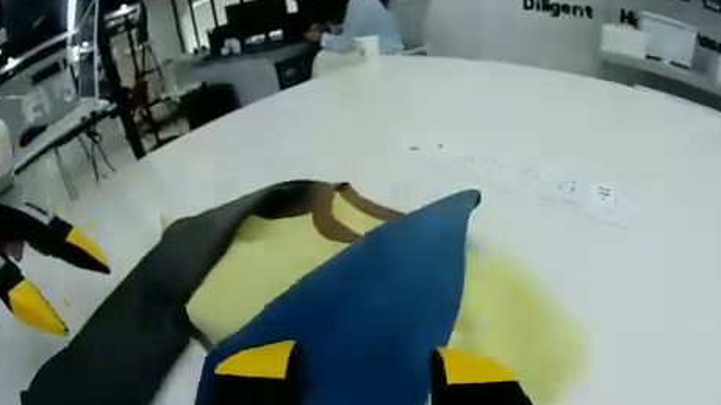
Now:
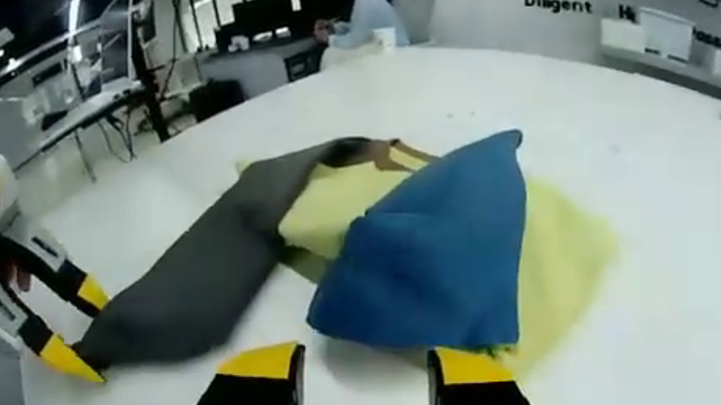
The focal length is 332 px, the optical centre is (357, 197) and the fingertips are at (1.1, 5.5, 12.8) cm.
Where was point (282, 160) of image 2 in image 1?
[209, 215]
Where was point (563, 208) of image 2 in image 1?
[519, 296]
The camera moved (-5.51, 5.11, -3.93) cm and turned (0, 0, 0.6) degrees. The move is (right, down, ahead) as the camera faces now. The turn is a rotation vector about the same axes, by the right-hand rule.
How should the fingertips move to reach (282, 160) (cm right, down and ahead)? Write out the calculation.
Same point in image 1: (209, 215)
Lens distortion: too large to triangulate
Estimated depth ≈ 29.8 cm
Right of the camera ≈ -6.9 cm
Down from the camera ≈ -3.4 cm
Offset = (right, down, depth) - fingertips = (-6.9, -3.4, 29.8) - (1.1, 5.5, 12.8) = (-8.0, -8.9, 17.0) cm
Would closing now pinch that exact spot? no
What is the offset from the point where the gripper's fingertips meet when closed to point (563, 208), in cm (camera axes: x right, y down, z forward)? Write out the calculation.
Same point in image 1: (519, 296)
Lens distortion: too large to triangulate
Estimated depth ≈ 21.9 cm
Right of the camera ≈ 15.8 cm
Down from the camera ≈ 0.8 cm
Offset = (right, down, depth) - fingertips = (15.8, 0.8, 21.9) - (1.1, 5.5, 12.8) = (14.7, -4.7, 9.1) cm
Would closing now pinch that exact spot? no
